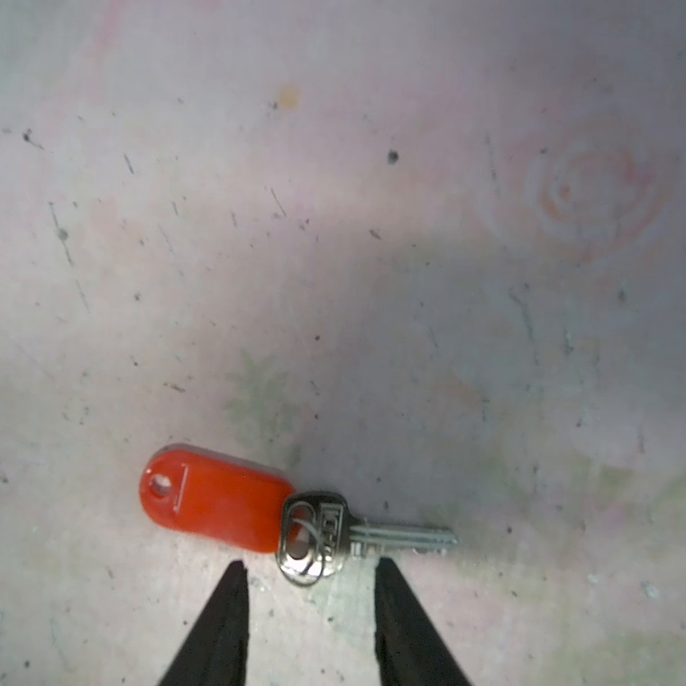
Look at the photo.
Scanning the photo from the right edge inward, does the silver key at column 325, row 532 show up later than the red key at column 207, row 496? -> no
If the goal is to get the red key at column 207, row 496 nearer the photo's vertical midline, should I tap its right or left side? -> left
